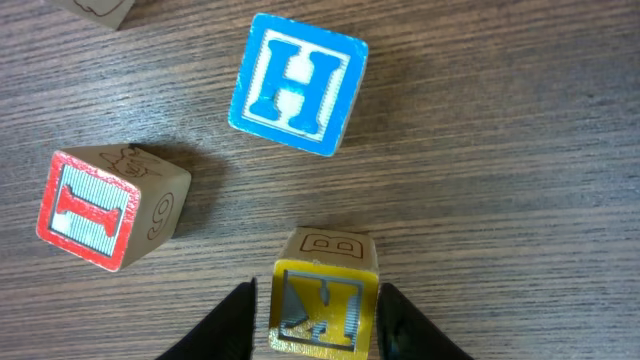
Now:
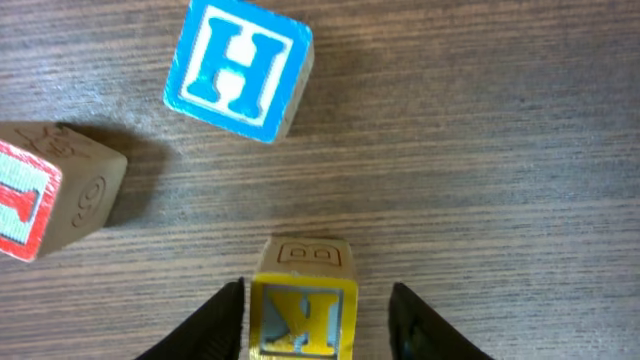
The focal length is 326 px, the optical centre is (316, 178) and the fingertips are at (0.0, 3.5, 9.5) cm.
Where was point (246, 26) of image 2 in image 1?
[304, 46]
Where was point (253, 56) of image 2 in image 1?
[311, 74]
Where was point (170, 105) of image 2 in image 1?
[234, 125]
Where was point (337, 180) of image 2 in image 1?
[392, 188]
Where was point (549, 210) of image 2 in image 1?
[627, 212]
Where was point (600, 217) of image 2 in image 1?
out of view
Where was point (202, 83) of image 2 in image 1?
[264, 103]
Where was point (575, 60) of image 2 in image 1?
out of view
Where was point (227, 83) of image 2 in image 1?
[287, 101]
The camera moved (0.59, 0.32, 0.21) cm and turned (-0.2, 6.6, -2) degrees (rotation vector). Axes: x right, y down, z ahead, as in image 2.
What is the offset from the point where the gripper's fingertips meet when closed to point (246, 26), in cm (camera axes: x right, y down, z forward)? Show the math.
In image 1: (304, 46)
Lens distortion: small
Corrected for the turn = (304, 46) rotated by (0.2, -6.6, 2) degrees = (271, 42)
Shift in x = 271 − 246 = 25 px
Pixels from centre = 271 − 316 = -45 px
Depth = (focal length × move right − pixels from centre × move ahead) / shift = (326 × 0.59 − (-45) × 0.21) / 25 = (192.34 − (-9.45)) / 25 = 201.79 / 25 = 8.1 cm
Right of the camera = (x − centre x) × depth / focal length = (246 − 316) × 8.1 / 326 = -1.7 cm
Down from the camera = (y − centre y) × depth / focal length = (26 − 178) × 8.1 / 326 = -3.8 cm
Offset = (right, down, depth) − fingertips = (-1.7, -3.8, 8.1) − (0.0, 3.5, 9.5) = (-1.7, -7.3, -1.4) cm
Between the fingers? no
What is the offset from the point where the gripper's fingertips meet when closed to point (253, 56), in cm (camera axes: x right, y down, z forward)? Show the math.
In image 1: (311, 74)
Lens distortion: small
Corrected for the turn = (311, 74) rotated by (0.2, -6.6, 2) degrees = (277, 71)
Shift in x = 277 − 253 = 24 px
Pixels from centre = 277 − 316 = -39 px
Depth = (focal length × move right − pixels from centre × move ahead) / shift = (326 × 0.59 − (-39) × 0.21) / 24 = (192.34 − (-8.19)) / 24 = 200.53 / 24 = 8.4 cm
Right of the camera = (x − centre x) × depth / focal length = (253 − 316) × 8.4 / 326 = -1.6 cm
Down from the camera = (y − centre y) × depth / focal length = (56 − 178) × 8.4 / 326 = -3.1 cm
Offset = (right, down, depth) − fingertips = (-1.6, -3.1, 8.4) − (0.0, 3.5, 9.5) = (-1.6, -6.6, -1.1) cm
Between the fingers? no
